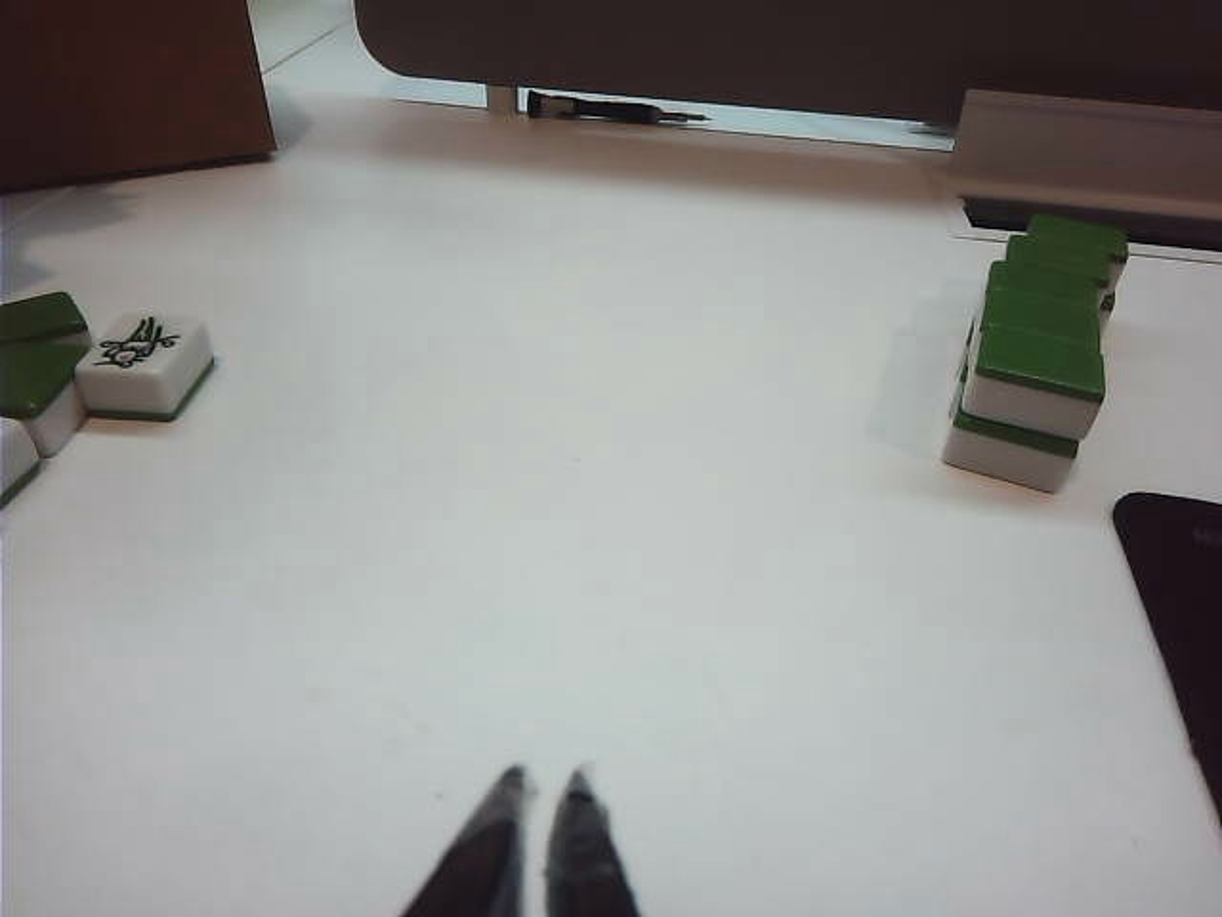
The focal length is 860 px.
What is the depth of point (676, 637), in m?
0.262
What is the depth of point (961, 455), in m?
0.333
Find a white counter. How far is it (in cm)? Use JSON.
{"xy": [571, 478], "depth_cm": 31.9}
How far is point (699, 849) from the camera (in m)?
0.210
